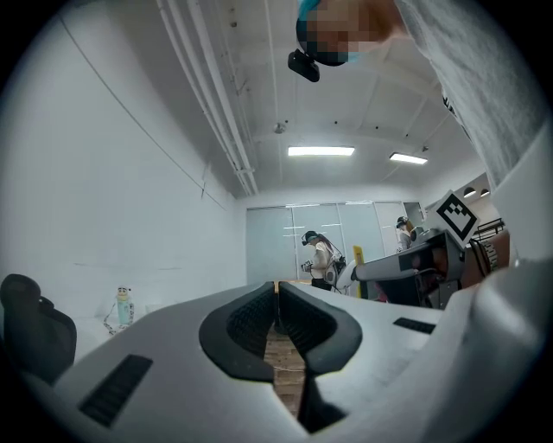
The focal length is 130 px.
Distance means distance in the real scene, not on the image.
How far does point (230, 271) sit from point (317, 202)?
2.408 meters

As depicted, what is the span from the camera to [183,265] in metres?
1.199

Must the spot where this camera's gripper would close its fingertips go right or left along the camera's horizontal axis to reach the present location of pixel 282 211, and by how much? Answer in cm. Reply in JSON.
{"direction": "right", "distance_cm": 12.6}

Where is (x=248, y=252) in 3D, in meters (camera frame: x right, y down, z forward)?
(-0.594, 0.680, 2.709)

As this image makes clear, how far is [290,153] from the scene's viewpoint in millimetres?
2012

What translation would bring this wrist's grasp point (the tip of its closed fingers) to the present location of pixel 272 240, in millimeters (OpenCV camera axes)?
(-86, 369, 2667)

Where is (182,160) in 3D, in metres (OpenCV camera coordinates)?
(-1.086, -0.699, 1.248)

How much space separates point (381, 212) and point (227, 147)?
3.689 metres

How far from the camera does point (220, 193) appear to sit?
7.439ft

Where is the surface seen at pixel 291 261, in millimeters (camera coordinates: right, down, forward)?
(320, 858, 2626)

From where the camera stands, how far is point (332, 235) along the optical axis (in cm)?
272.1

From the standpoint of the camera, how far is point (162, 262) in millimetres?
931

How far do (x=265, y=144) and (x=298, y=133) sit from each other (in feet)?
2.542

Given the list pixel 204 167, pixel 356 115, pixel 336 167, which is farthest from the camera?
pixel 336 167

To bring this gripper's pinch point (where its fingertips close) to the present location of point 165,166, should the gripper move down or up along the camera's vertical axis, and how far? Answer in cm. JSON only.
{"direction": "up", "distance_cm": 58.0}

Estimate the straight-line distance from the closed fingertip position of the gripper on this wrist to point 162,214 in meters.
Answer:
1.379

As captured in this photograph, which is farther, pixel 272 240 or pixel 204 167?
pixel 272 240

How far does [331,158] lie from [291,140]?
1.157m

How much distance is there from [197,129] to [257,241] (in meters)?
2.305

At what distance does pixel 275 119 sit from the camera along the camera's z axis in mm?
2226

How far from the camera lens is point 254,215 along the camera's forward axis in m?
2.953

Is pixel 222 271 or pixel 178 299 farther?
pixel 222 271

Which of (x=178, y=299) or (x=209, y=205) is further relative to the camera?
(x=209, y=205)

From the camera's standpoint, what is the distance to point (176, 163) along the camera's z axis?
1.148 meters

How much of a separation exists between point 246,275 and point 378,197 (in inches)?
150.24

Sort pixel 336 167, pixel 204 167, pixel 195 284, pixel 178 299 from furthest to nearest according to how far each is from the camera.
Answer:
pixel 336 167 > pixel 204 167 > pixel 195 284 > pixel 178 299

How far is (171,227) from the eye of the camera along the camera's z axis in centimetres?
109.1
